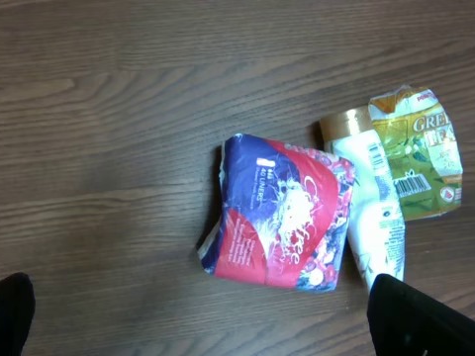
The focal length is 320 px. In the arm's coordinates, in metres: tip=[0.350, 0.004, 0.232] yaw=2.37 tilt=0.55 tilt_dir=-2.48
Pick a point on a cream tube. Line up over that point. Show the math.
Cream tube: pixel (350, 137)
Where the gripper would land: (173, 232)
Gap right in the image ≈ 0.173 m
Gap up in the image ≈ 0.096 m
Image right, in the arm's axes = (cos(yaw), sin(yaw)) = (cos(2.37), sin(2.37)) = (-0.717, 0.697)
Image up, in the arm's axes = (-sin(yaw), cos(yaw)) = (-0.697, -0.717)
Move = gap right × image right + gap up × image up = 0.173 × (-0.717, 0.697) + 0.096 × (-0.697, -0.717) = (-0.191, 0.052) m
New position = tip + move = (0.350, 0.004) + (-0.191, 0.052) = (0.159, 0.056) m
Length of the move = √((-0.191)² + 0.052²) = 0.198 m
Lined up before the move (within 0.02 m)? 0.198 ≥ 0.02, so no
